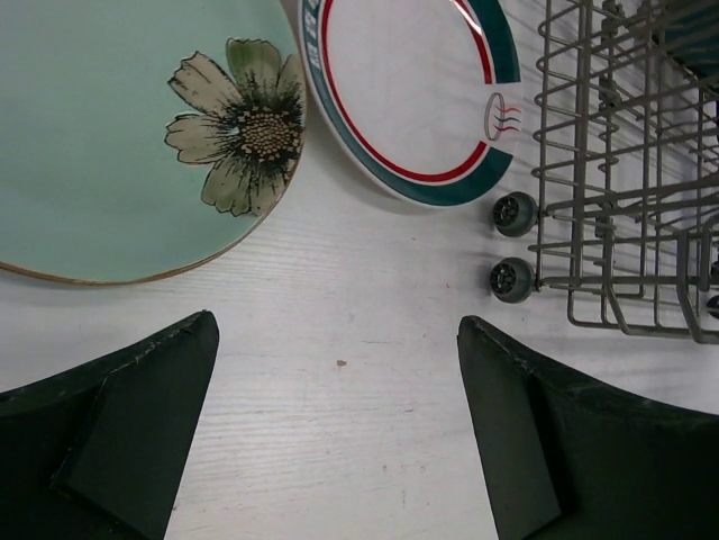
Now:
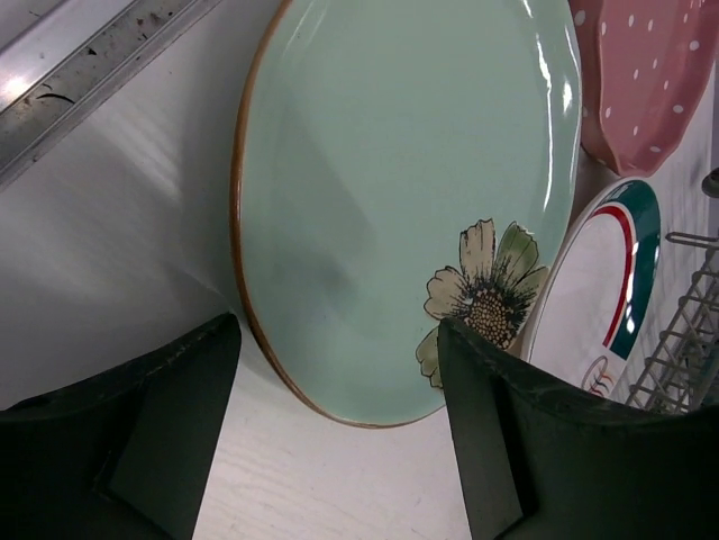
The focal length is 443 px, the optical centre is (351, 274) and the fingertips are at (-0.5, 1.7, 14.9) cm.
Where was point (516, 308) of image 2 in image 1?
[289, 108]
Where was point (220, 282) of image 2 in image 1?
out of view
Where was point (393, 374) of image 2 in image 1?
[189, 225]
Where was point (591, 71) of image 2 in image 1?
out of view
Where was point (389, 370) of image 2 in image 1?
[179, 225]
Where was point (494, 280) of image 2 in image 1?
[251, 99]
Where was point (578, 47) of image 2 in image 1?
out of view
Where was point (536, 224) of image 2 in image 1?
[252, 27]
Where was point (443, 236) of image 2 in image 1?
[153, 94]
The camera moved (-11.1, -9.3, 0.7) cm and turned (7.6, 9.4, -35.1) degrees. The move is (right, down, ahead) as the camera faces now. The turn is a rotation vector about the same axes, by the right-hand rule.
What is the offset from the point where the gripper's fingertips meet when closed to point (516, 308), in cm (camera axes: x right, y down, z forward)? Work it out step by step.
In image 1: (289, 108)
Lens distortion: small
Corrected for the turn = (289, 108) rotated by (-7.6, -9.4, 35.1) degrees = (310, 140)
Parallax in x = 310 - 516 = -206 px
Pixels from centre = 310 - 351 = -41 px
Depth = (focal length * move right - pixels from centre * move ahead) / parallax = (443 * (-11.1) - (-41) * 0.7) / (-206) = (-4917.3 - (-28.7)) / (-206) = -4888.6 / (-206) = 23.7 cm
Right of the camera = (x - centre x) * depth / focal length = (516 - 351) * 23.7 / 443 = 8.8 cm
Down from the camera = (y - centre y) * depth / focal length = (308 - 274) * 23.7 / 443 = 1.8 cm
Offset = (right, down, depth) - fingertips = (8.8, 1.8, 23.7) - (-0.5, 1.7, 14.9) = (9.3, 0.1, 8.8) cm
Would closing now pinch that exact spot? no
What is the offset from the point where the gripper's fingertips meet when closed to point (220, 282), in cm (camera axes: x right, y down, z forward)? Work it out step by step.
In image 1: out of view, so can't triangulate
Depth by eye ~ 14.6 cm
Right of the camera = (x - centre x) * depth / focal length = (220 - 351) * 14.6 / 443 = -4.3 cm
Down from the camera = (y - centre y) * depth / focal length = (282 - 274) * 14.6 / 443 = 0.3 cm
Offset = (right, down, depth) - fingertips = (-4.3, 0.3, 14.6) - (-0.5, 1.7, 14.9) = (-3.8, -1.4, -0.3) cm
Would closing now pinch that exact spot? maybe
